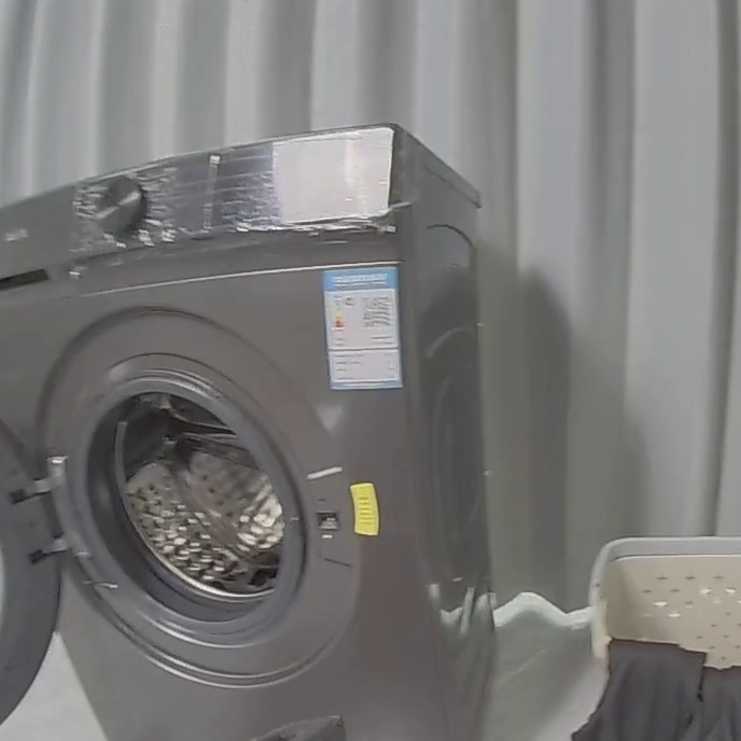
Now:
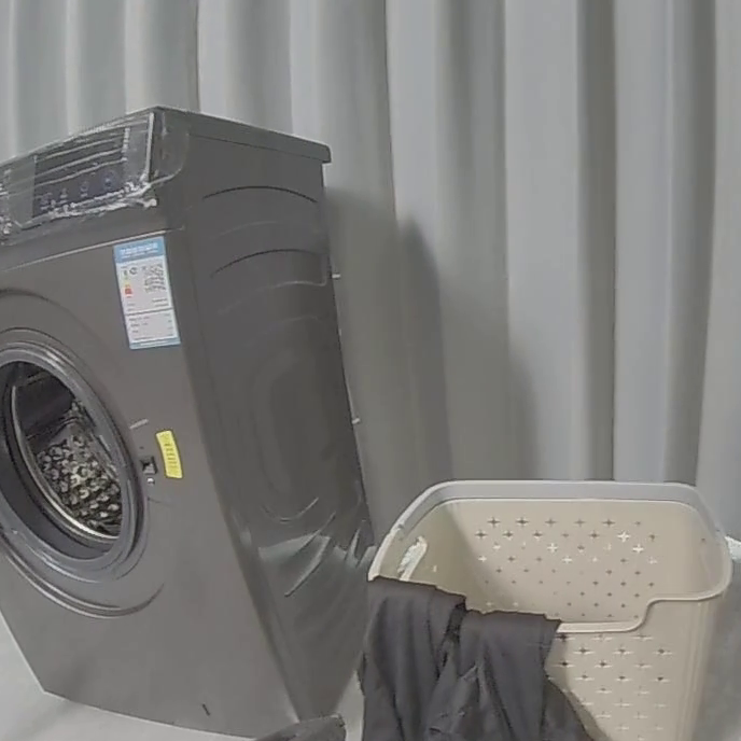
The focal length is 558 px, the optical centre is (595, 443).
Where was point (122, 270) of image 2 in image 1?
[332, 300]
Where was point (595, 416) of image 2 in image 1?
[708, 472]
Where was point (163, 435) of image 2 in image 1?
[359, 487]
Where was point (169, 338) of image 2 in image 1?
[388, 380]
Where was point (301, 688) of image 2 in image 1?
out of view
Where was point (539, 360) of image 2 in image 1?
[656, 416]
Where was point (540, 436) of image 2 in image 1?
[650, 492]
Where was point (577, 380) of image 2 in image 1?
[695, 437]
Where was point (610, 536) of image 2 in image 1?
out of view
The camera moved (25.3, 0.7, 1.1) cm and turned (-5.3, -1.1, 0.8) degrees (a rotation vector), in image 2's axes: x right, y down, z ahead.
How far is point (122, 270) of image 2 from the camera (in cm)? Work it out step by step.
Same point in image 1: (332, 300)
Lens distortion: too large to triangulate
Depth: about 45.3 cm
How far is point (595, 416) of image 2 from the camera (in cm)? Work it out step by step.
Same point in image 1: (708, 472)
Lens distortion: small
Corrected for the turn = (708, 472) rotated by (5.3, 1.1, -0.8) degrees = (719, 419)
Parallax in x = 719 - 595 = 124 px
Pixels from centre = 719 - 595 = 124 px
Depth = (focal length * move right - pixels from centre * move ahead) / parallax = (558 * 25.3 - 124 * 1.1) / 124 = (14117.4 - 136.4) / 124 = 13981 / 124 = 112.8 cm
